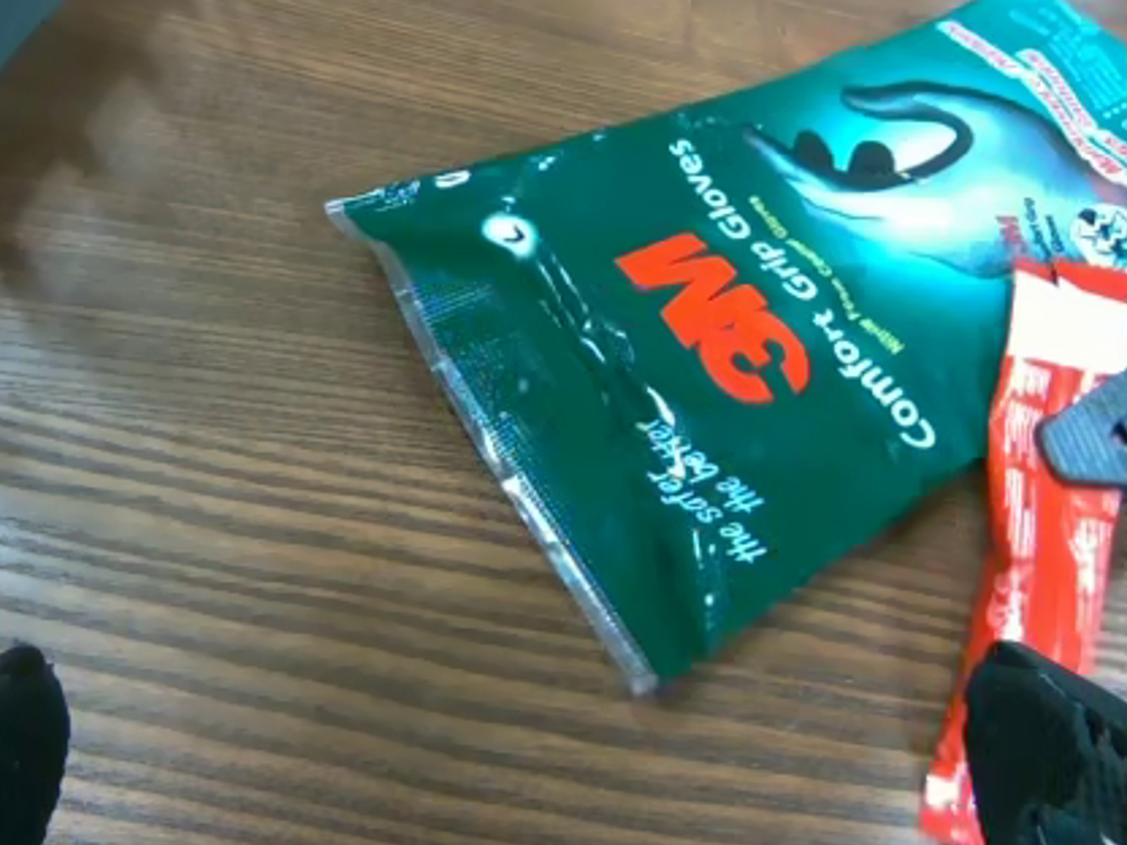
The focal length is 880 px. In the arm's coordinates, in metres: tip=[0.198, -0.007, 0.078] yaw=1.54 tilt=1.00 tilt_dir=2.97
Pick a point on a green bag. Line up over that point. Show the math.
Green bag: at (700, 285)
Going straight down, the gripper lands at: (412, 784)
Error right in the picture ≈ 0.065 m
Error up in the picture ≈ 0.121 m
Picture right, in the arm's axes = (cos(yaw), sin(yaw)) = (cos(1.54), sin(1.54)) = (0.031, 1.000)
Picture up, in the arm's axes = (-sin(yaw), cos(yaw)) = (-1.000, 0.031)
Move = error right * picture right + error up * picture up = 0.065 * (0.031, 1.000) + 0.121 * (-1.000, 0.031) = (-0.119, 0.069) m
New position = tip + move = (0.198, -0.007) + (-0.119, 0.069) = (0.079, 0.062) m
Length of the move = sqrt((-0.119)^2 + 0.069^2) = 0.138 m
Lined up already (within 0.02 m)? 0.138 >= 0.02, so no
